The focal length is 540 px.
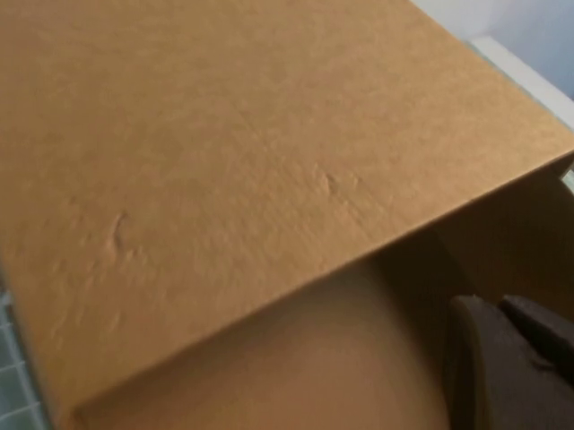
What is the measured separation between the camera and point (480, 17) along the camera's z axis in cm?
83.8

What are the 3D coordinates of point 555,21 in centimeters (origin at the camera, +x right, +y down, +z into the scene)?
(45.8, -33.7, 91.3)

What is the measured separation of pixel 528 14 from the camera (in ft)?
2.880

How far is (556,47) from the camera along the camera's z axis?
964mm

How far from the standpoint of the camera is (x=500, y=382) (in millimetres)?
82

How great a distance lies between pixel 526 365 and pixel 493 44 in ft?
2.903

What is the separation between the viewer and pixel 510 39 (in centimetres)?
90.2

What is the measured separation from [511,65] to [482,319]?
2.748 ft

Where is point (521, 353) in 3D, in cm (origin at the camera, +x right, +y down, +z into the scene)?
(3.9, 2.2, 9.0)

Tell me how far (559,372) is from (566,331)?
14 millimetres

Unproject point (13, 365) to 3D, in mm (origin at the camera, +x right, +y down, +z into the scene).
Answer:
(-216, 117, 443)

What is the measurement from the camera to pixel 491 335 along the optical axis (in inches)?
3.79

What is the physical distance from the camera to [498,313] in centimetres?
10.6

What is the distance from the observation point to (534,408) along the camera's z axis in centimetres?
7.5

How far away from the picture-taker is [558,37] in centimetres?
94.4
